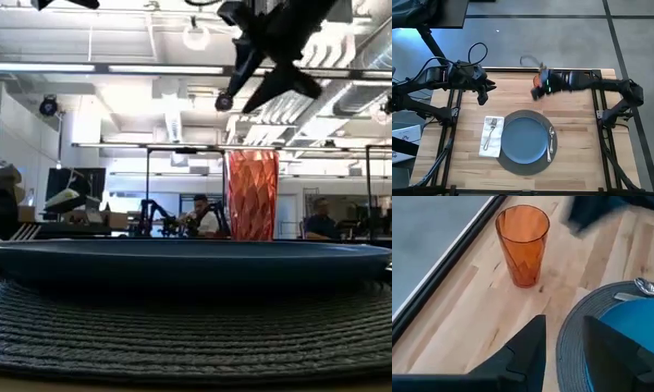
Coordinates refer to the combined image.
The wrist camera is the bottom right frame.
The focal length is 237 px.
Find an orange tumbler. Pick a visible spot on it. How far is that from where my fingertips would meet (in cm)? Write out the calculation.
Where the fingertips would meet: pixel (564, 326), depth: about 11.0 cm
Orange tumbler: pixel (523, 243), depth: about 39.0 cm
Ahead = object depth - fingertip depth = 39.0 - 11.0 = 28.0 cm
Right of the fingertips: about -4.1 cm
Down from the fingertips: about -8.8 cm
Distance = sqrt(ahead^2 + right^2 + down^2) = sqrt(28.0^2 + (-4.1)^2 + (-8.8)^2) = 29.6 cm
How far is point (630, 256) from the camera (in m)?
0.57
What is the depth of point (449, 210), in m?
1.85
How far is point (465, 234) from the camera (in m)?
0.57
